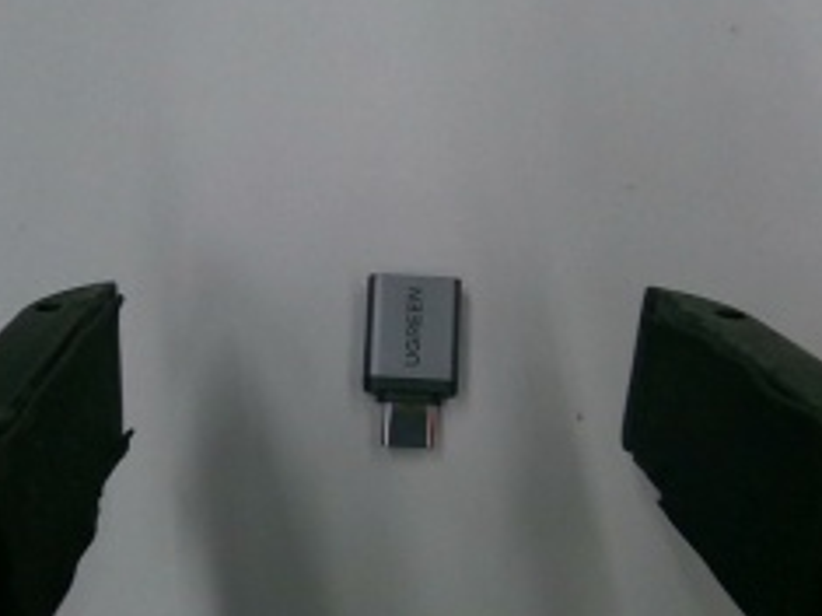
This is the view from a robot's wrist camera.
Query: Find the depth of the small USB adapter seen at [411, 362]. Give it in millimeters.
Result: The depth is 117 mm.
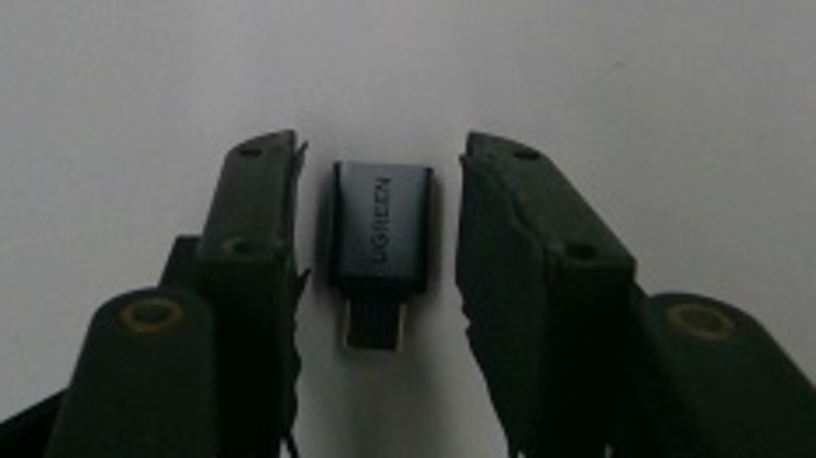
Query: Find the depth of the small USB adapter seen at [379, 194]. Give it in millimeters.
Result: The depth is 109 mm.
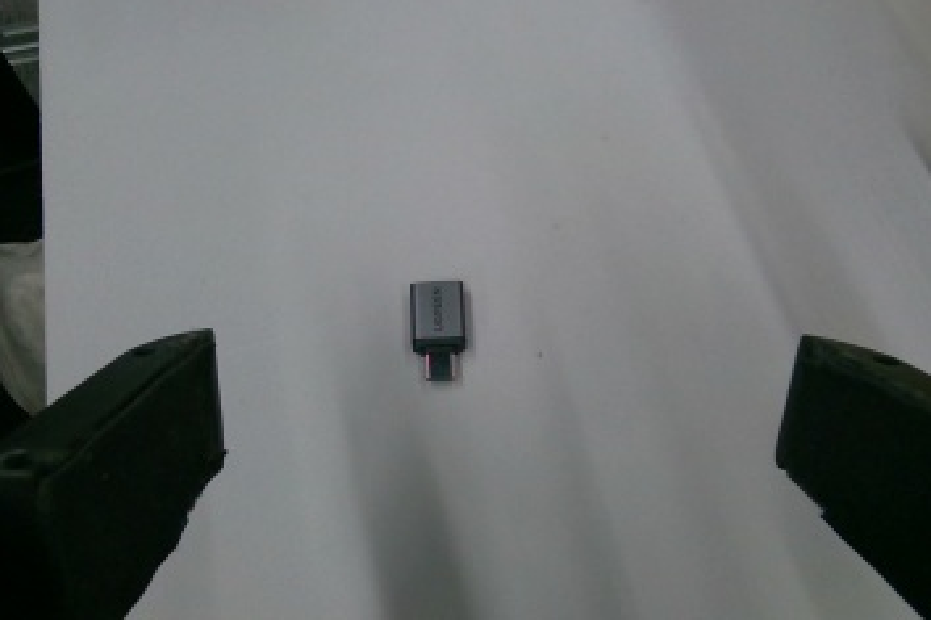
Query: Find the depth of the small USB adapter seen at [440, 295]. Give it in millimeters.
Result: The depth is 154 mm.
